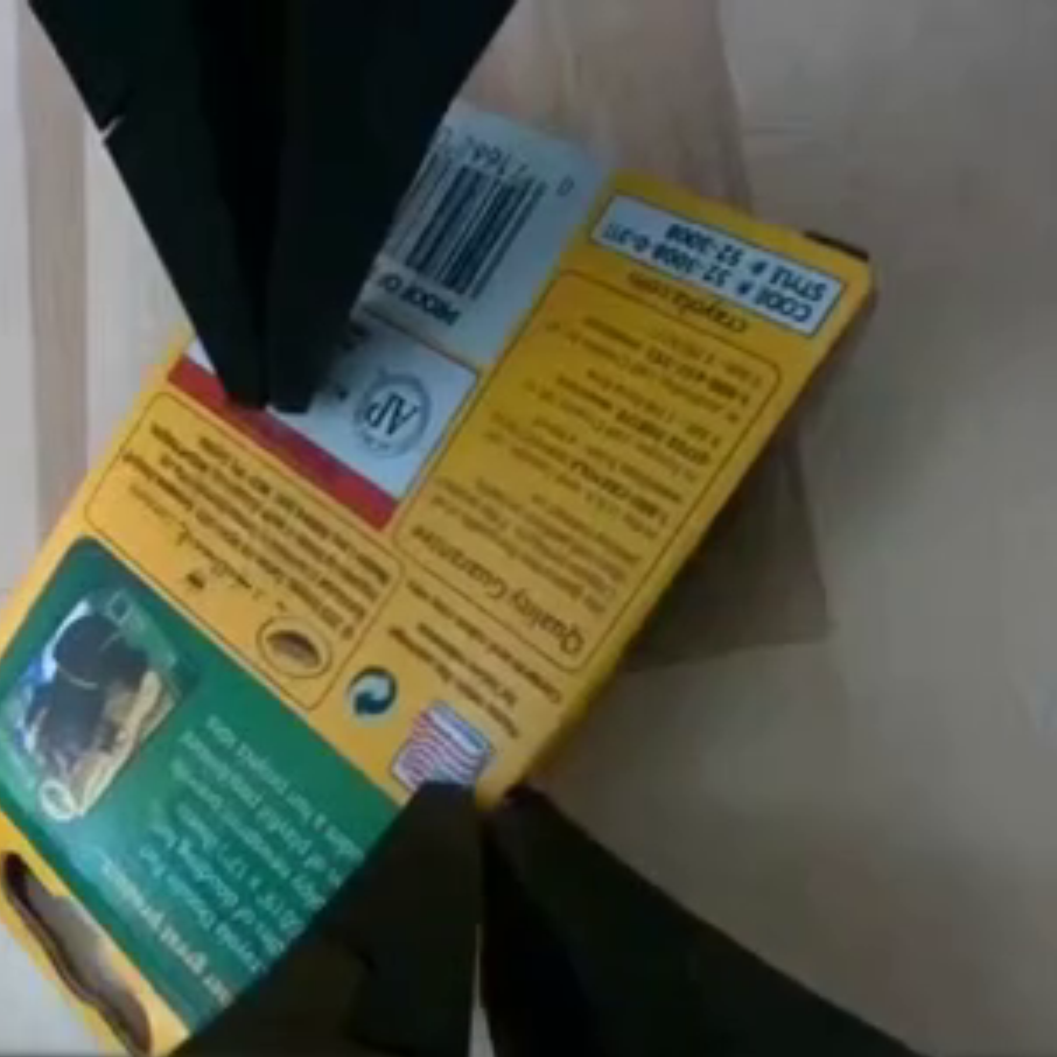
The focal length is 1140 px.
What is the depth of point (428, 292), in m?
0.119
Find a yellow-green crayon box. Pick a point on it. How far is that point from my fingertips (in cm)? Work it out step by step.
Where the fingertips would meet: at (478, 831), depth ≈ 10.9 cm
Yellow-green crayon box: at (337, 596), depth ≈ 11.7 cm
Forward = object depth - fingertip depth = 11.7 - 10.9 = 0.8 cm
Right of the fingertips ≈ -1.4 cm
Down from the fingertips ≈ -2.3 cm
Straight-line distance = √(forward² + right² + down²) = √(0.8² + (-1.4)² + (-2.3)²) = 2.8 cm
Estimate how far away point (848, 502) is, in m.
0.109
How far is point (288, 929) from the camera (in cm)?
11.2
